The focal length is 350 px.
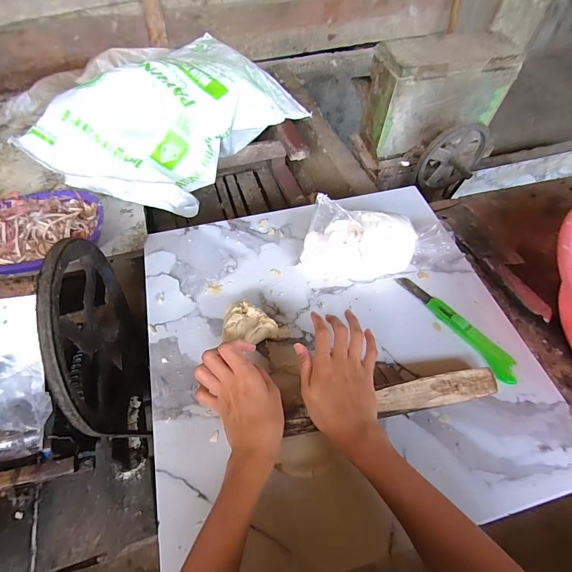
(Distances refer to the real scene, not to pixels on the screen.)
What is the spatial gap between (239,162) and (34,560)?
101.4 cm

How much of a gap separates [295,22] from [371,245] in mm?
1304

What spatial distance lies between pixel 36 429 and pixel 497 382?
0.552 m

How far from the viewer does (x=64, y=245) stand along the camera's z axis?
0.405m

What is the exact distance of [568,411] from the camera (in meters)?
0.419

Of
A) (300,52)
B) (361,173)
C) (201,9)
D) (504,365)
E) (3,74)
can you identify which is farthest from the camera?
(300,52)

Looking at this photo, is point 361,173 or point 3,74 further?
point 3,74

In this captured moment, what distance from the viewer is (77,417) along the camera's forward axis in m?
0.372

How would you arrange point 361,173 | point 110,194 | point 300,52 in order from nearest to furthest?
1. point 110,194
2. point 361,173
3. point 300,52

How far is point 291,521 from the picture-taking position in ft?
1.173

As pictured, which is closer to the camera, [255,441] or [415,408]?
[255,441]

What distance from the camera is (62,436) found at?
39.3 centimetres

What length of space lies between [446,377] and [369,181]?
69.5 cm

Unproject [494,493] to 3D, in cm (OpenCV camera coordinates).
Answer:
(22.6, 22.6, 37.5)

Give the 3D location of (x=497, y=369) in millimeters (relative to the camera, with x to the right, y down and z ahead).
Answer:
(271, 108, 444)

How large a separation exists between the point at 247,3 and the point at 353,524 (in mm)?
1567

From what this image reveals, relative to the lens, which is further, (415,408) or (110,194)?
(110,194)

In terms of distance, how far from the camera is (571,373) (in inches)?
18.15

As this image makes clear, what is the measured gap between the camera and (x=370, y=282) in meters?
0.525

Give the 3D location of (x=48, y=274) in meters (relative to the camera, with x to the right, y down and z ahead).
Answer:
(-0.251, -0.012, 0.365)

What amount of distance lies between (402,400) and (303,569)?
197 mm

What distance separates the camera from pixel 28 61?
110.2cm

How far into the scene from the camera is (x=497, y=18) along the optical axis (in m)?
1.388
